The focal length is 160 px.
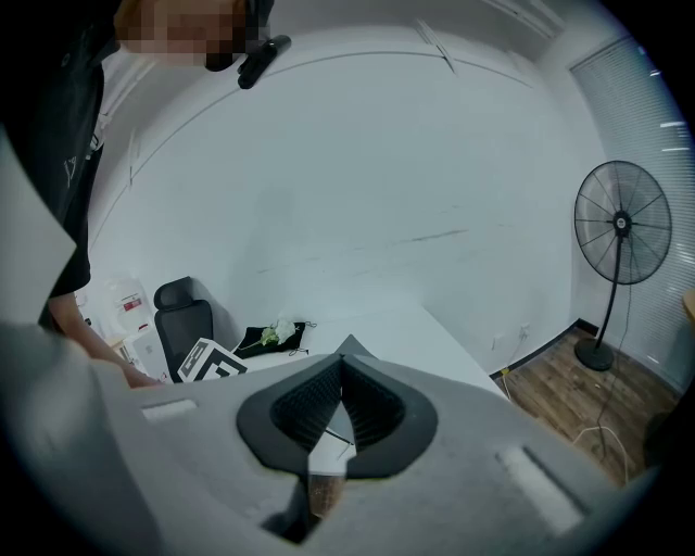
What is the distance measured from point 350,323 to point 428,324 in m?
0.332

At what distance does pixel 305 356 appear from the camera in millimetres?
544

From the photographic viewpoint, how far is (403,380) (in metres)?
0.065

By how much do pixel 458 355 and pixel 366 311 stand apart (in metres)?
0.436

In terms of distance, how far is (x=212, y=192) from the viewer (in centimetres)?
67.3

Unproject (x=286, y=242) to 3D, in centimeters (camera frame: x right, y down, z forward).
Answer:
(-25.6, -14.1, 70.8)

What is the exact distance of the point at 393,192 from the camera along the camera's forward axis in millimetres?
641

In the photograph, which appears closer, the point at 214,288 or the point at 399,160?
the point at 399,160

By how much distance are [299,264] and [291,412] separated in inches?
27.50

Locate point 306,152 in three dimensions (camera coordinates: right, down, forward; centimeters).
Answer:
(-16.1, -53.8, 62.1)

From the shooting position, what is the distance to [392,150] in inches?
23.67

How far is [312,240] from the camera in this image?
70.0cm

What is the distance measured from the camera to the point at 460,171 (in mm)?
595

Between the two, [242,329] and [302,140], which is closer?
[302,140]

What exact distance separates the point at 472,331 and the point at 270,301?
1.095 m

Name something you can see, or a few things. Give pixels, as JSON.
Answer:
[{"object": "standing fan", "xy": [619, 223]}]

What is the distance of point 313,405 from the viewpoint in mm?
69

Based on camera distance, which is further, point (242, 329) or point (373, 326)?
point (242, 329)
